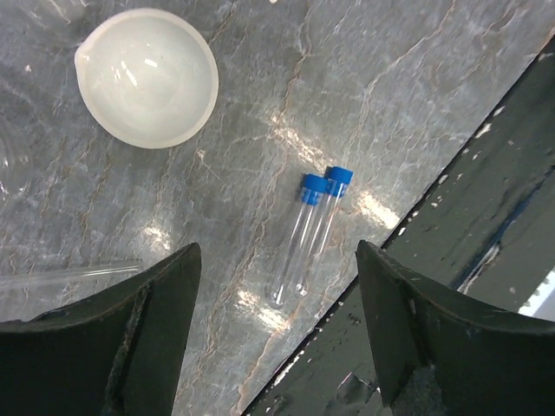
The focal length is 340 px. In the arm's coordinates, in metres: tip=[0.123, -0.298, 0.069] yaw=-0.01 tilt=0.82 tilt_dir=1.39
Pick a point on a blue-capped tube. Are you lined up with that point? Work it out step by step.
Blue-capped tube: at (293, 257)
Where the gripper would land, going straight down: (262, 232)
Error right in the picture ~ 0.019 m
Error up in the picture ~ -0.016 m
Picture right, in the arm's axes = (cos(yaw), sin(yaw)) = (cos(-0.01), sin(-0.01)) = (1.000, -0.010)
Picture up, in the arm's axes = (-sin(yaw), cos(yaw)) = (0.010, 1.000)
Move = error right * picture right + error up * picture up = 0.019 * (1.000, -0.010) + (-0.016) * (0.010, 1.000) = (0.019, -0.016) m
New position = tip + move = (0.123, -0.298) + (0.019, -0.016) = (0.142, -0.314) m
Distance to move = sqrt(0.019**2 + (-0.016)**2) = 0.025 m
Lined up (within 0.02 m)? 0.025 >= 0.02, so no
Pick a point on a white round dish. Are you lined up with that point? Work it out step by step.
White round dish: at (145, 65)
Where the gripper would land, going straight down: (262, 232)
Error right in the picture ~ -0.061 m
Error up in the picture ~ 0.089 m
Picture right, in the arm's axes = (cos(yaw), sin(yaw)) = (cos(-0.01), sin(-0.01)) = (1.000, -0.010)
Picture up, in the arm's axes = (-sin(yaw), cos(yaw)) = (0.010, 1.000)
Move = error right * picture right + error up * picture up = -0.061 * (1.000, -0.010) + 0.089 * (0.010, 1.000) = (-0.060, 0.090) m
New position = tip + move = (0.123, -0.298) + (-0.060, 0.090) = (0.063, -0.208) m
Distance to move = sqrt((-0.060)**2 + 0.090**2) = 0.108 m
Lined up (within 0.02 m)? 0.108 >= 0.02, so no
